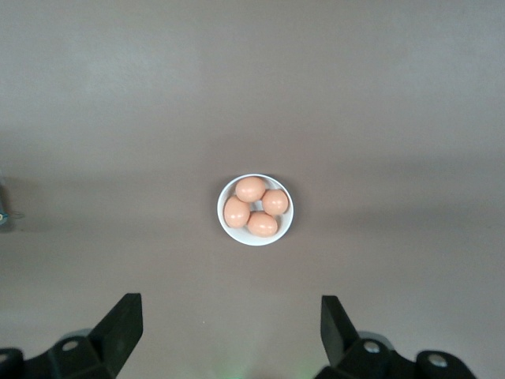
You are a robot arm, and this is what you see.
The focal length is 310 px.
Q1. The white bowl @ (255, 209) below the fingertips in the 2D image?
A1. No.

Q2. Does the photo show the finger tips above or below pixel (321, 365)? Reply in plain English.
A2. In the photo, the finger tips are above pixel (321, 365).

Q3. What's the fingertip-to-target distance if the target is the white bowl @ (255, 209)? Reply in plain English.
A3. Around 0.35 meters to the white bowl @ (255, 209).

